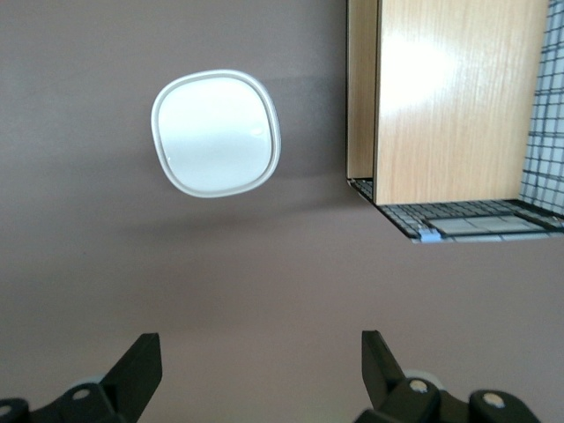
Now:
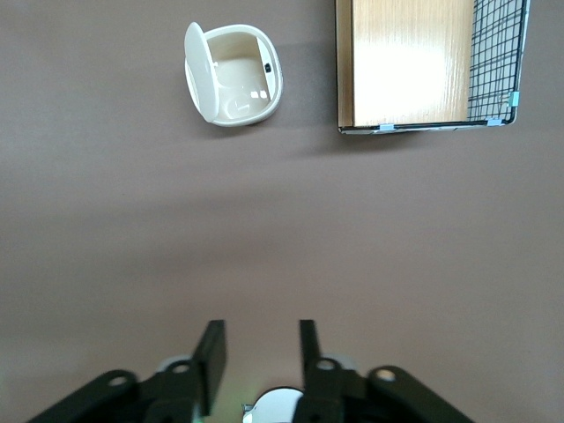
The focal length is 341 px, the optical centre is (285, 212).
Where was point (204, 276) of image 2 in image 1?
[185, 344]
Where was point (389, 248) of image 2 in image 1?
[402, 311]
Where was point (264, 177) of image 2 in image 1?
[256, 235]
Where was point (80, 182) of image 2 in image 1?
[29, 240]
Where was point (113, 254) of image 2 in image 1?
[75, 321]
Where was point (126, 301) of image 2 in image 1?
[93, 372]
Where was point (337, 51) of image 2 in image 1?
[347, 86]
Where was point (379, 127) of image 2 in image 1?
[420, 237]
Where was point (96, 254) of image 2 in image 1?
[54, 321]
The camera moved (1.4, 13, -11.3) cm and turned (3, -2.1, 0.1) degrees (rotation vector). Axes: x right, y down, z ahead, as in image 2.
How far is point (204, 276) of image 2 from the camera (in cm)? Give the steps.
Same point in image 1: (185, 344)
Lens distortion: small
With the camera's turn undone = (185, 344) rotated by (-3, 2.1, -0.1) degrees = (197, 364)
Shift in y = 364 - 276 = 88 px
Pixels from centre = 364 - 212 = 152 px
Depth = (focal length * move down - pixels from centre * move ahead) / shift = (341 * 13 - 152 * (-11.3)) / 88 = (4433 - (-1717.6)) / 88 = 6150.6 / 88 = 69.9 cm
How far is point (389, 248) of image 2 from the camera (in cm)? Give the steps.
Same point in image 1: (402, 311)
Lens distortion: small
With the camera's turn undone = (402, 311) rotated by (-3, 2.1, -0.1) degrees = (418, 332)
Shift in y = 332 - 248 = 84 px
Pixels from centre = 332 - 212 = 120 px
Depth = (focal length * move down - pixels from centre * move ahead) / shift = (341 * 13 - 120 * (-11.3)) / 84 = (4433 - (-1356)) / 84 = 5789 / 84 = 68.9 cm
